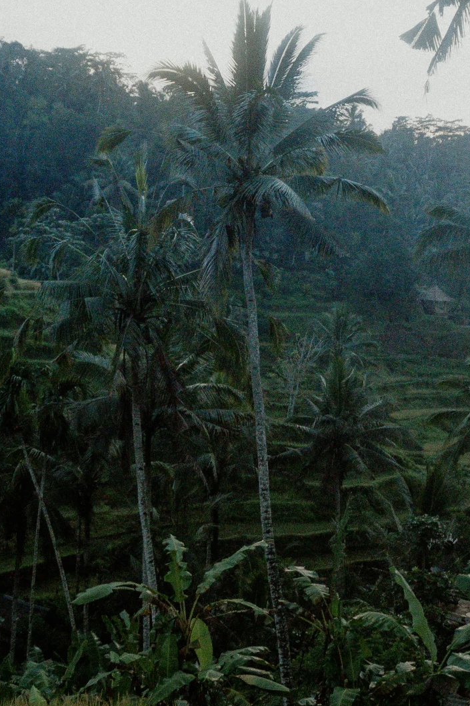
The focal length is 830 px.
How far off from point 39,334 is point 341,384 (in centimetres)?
1076

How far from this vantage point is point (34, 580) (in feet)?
87.6

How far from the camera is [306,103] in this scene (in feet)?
50.7

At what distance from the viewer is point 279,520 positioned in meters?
32.2

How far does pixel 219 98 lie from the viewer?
586 inches

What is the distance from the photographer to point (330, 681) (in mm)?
7850

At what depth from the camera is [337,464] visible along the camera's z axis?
28.5 m

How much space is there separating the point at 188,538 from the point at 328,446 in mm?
5395

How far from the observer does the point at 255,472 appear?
30.9 meters

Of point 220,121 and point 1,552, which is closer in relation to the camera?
point 220,121

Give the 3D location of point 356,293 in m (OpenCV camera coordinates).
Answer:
(9.13, -4.46, 61.30)

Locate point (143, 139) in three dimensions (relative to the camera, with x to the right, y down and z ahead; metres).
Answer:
(-7.40, -17.61, 67.93)

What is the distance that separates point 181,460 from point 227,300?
11866 mm

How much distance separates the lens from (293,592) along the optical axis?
19.3 metres

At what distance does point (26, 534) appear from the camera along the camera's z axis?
88.8 ft

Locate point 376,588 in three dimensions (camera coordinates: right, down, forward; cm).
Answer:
(392, 637, 2309)

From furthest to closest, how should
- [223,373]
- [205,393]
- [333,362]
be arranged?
[333,362] > [205,393] > [223,373]

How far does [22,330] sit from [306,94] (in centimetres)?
850

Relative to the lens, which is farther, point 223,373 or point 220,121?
point 223,373

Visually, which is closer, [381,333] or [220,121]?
[220,121]

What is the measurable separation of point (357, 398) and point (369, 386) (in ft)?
52.5

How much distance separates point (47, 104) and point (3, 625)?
56.5 meters

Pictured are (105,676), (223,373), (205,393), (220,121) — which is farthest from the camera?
(205,393)
